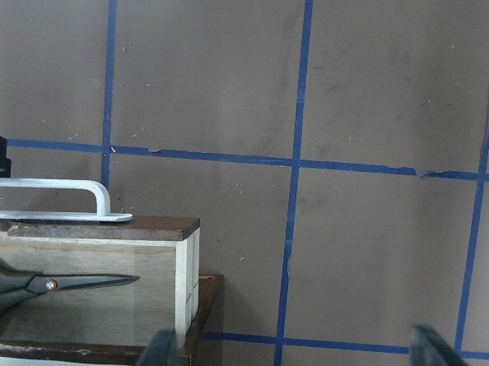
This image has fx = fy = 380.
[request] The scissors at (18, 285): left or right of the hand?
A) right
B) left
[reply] B) left
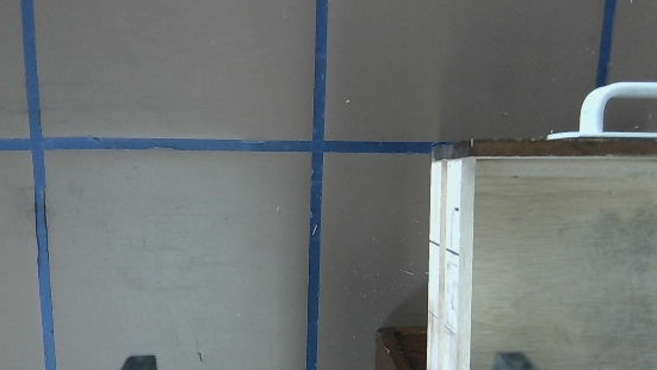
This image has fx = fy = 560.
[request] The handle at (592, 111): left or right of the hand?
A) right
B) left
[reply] A) right
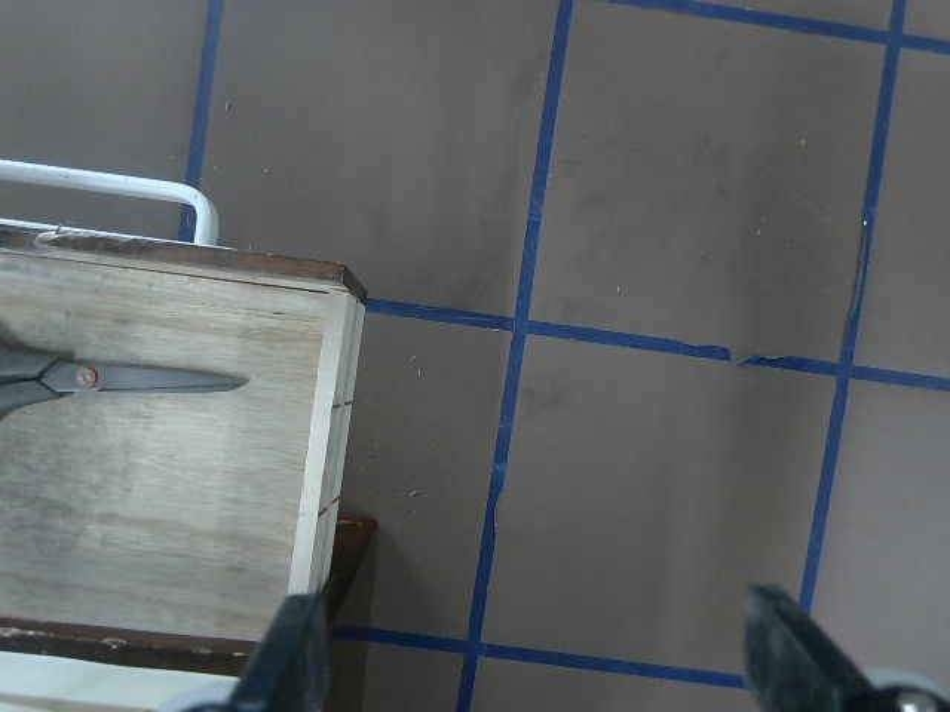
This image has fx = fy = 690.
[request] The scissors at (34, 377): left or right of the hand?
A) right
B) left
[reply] B) left
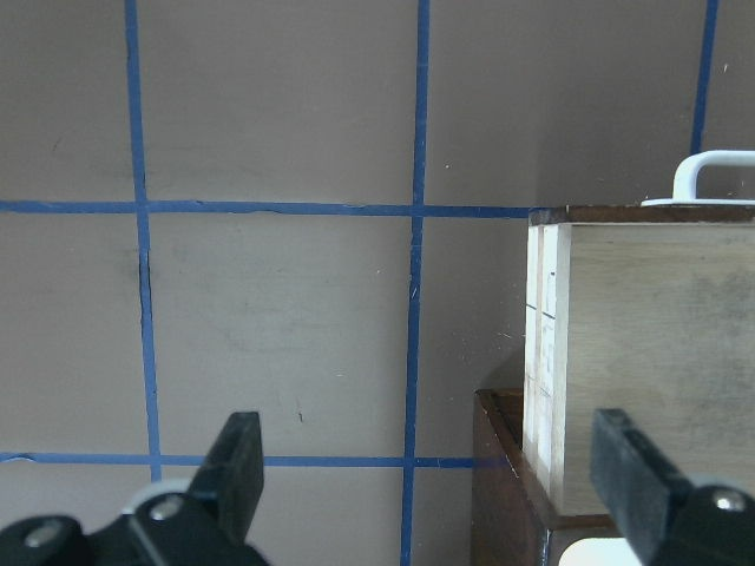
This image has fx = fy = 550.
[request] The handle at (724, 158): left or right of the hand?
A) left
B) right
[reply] B) right
